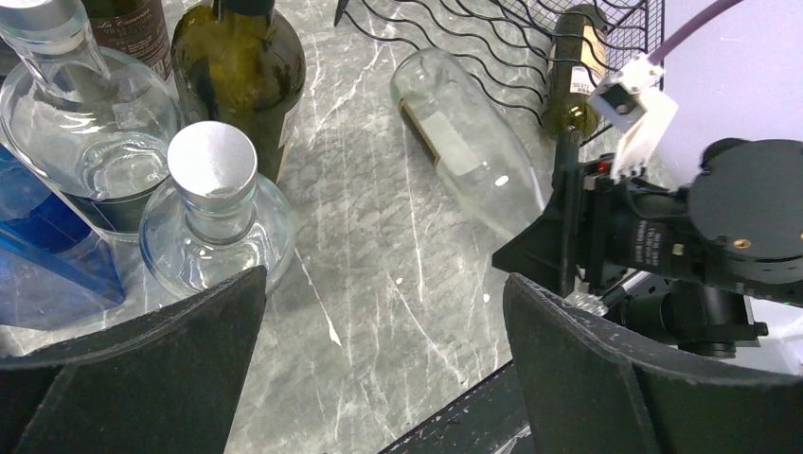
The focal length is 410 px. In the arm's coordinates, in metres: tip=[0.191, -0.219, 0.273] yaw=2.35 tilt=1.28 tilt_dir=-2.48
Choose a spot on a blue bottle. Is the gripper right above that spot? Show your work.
Blue bottle: pixel (60, 281)
Spot straight below the gripper: (283, 341)
Offset right in the picture ≈ -0.142 m
Offset up in the picture ≈ 0.015 m
Picture right, in the arm's axes = (cos(yaw), sin(yaw)) = (cos(2.35), sin(2.35)) = (-0.703, 0.711)
Picture up, in the arm's axes = (-sin(yaw), cos(yaw)) = (-0.711, -0.703)
Move = offset right * picture right + offset up * picture up = -0.142 * (-0.703, 0.711) + 0.015 * (-0.711, -0.703) = (0.089, -0.112) m
Goal = tip + move = (0.191, -0.219) + (0.089, -0.112) = (0.280, -0.331) m
Distance to move = sqrt(0.089^2 + (-0.112)^2) = 0.143 m
Lined up (within 0.02 m)? 0.143 >= 0.02, so no
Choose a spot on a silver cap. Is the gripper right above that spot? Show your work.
Silver cap: pixel (210, 150)
Spot straight below the gripper: (283, 341)
Offset right in the picture ≈ -0.067 m
Offset up in the picture ≈ 0.048 m
Picture right, in the arm's axes = (cos(yaw), sin(yaw)) = (cos(2.35), sin(2.35)) = (-0.703, 0.711)
Picture up, in the arm's axes = (-sin(yaw), cos(yaw)) = (-0.711, -0.703)
Move = offset right * picture right + offset up * picture up = -0.067 * (-0.703, 0.711) + 0.048 * (-0.711, -0.703) = (0.013, -0.081) m
Goal = tip + move = (0.191, -0.219) + (0.013, -0.081) = (0.204, -0.300) m
Distance to move = sqrt(0.013^2 + (-0.081)^2) = 0.082 m
Lined up (within 0.02 m)? 0.082 >= 0.02, so no
